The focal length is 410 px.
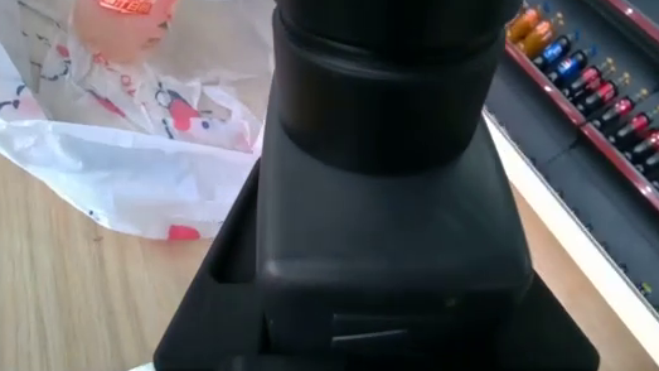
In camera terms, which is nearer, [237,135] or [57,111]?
[57,111]

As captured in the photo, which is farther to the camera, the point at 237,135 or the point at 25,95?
the point at 237,135

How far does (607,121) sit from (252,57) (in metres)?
1.54

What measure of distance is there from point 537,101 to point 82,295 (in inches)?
73.78

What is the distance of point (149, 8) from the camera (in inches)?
11.40

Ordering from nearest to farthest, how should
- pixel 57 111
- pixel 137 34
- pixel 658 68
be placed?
pixel 57 111 < pixel 137 34 < pixel 658 68

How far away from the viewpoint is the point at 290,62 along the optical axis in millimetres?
64

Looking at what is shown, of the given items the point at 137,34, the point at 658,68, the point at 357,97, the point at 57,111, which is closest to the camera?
the point at 357,97

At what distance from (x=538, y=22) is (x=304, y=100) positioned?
1886mm

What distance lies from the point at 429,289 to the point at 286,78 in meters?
0.04

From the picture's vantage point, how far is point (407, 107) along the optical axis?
0.06 m

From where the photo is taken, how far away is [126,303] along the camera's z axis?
20.5 centimetres

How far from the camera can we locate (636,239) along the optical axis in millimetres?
1512

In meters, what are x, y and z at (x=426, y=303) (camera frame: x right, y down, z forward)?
(0.014, 0.017, 0.061)

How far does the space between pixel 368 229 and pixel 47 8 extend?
0.33m

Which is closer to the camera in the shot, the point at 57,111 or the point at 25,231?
the point at 25,231

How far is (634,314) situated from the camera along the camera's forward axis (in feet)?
0.95

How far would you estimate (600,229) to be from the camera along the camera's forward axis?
62.32 inches

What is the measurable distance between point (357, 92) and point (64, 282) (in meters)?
0.19

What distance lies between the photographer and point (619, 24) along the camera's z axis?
60.02 inches

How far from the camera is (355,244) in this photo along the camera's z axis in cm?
6.2

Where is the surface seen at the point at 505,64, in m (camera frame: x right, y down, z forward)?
(0.772, -0.527, 1.808)

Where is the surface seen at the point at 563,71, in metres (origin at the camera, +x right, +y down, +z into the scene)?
(0.896, -0.436, 1.581)
